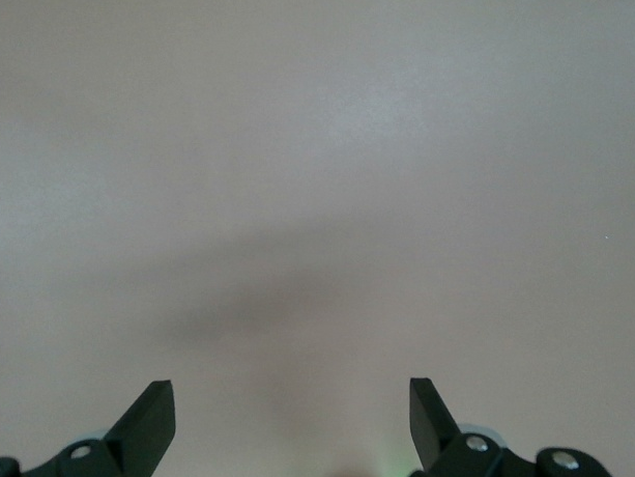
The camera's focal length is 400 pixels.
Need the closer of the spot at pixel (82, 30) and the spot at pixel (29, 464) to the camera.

spot at pixel (82, 30)

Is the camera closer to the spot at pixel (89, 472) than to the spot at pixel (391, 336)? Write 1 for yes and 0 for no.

1

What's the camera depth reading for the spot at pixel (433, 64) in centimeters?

57.6

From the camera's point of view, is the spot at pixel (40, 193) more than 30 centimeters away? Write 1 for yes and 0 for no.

1

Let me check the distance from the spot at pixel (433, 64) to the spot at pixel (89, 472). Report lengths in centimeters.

61.1

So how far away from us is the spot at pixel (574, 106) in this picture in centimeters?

57.5

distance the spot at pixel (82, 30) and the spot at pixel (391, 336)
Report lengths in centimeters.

66.1

